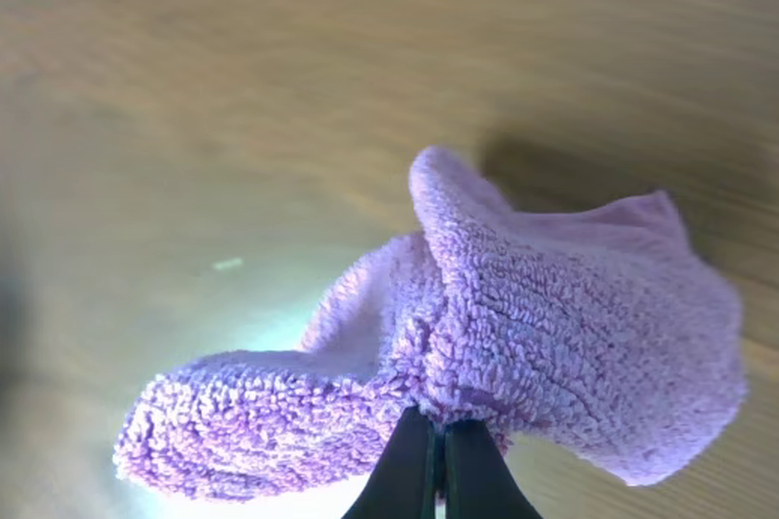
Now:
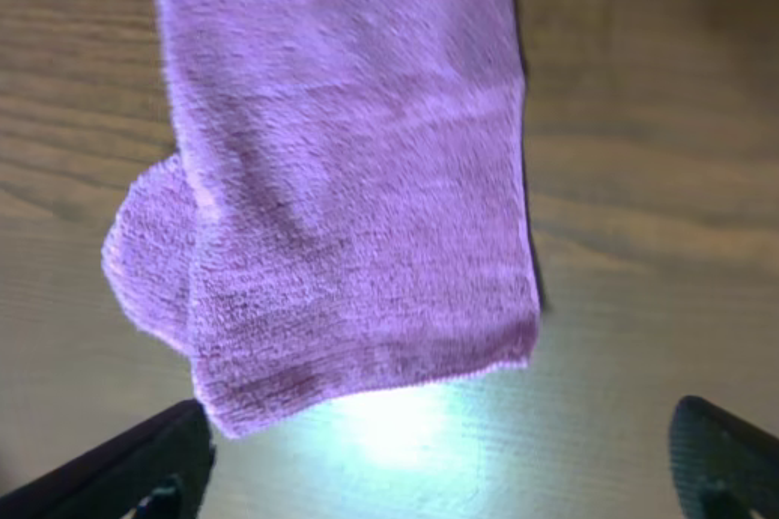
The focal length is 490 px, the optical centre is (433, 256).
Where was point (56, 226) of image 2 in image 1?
[180, 153]
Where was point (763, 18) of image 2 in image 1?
[706, 181]
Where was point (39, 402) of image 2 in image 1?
[82, 282]
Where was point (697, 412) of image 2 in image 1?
on the gripper
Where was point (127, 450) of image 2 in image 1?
on the gripper
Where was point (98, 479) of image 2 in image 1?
on the gripper
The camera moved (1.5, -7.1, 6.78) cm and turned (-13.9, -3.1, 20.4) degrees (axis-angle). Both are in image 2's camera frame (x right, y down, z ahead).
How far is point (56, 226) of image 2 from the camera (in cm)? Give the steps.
Same point in image 1: (180, 153)
Lens distortion: small
Corrected for the turn = (180, 153) rotated by (13.9, 3.1, -20.4) degrees = (157, 124)
Disparity in y = 124 - 226 = -102 px
Pixels from centre = 124 - 256 = -132 px
Depth = (focal length * move down - pixels from centre * move ahead) / disparity = (490 * (-7.1) - (-132) * 6.78) / (-102) = (-3479 - (-894.96)) / (-102) = -2584.04 / (-102) = 25.3 cm
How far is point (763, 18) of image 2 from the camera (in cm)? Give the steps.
Same point in image 1: (706, 181)
Lens distortion: small
Corrected for the turn = (706, 181) rotated by (13.9, 3.1, -20.4) degrees = (698, -62)
Disparity in y = -62 - 18 = -80 px
Pixels from centre = -62 - 256 = -318 px
Depth = (focal length * move down - pixels from centre * move ahead) / disparity = (490 * (-7.1) - (-318) * 6.78) / (-80) = (-3479 - (-2156.04)) / (-80) = -1322.96 / (-80) = 16.5 cm
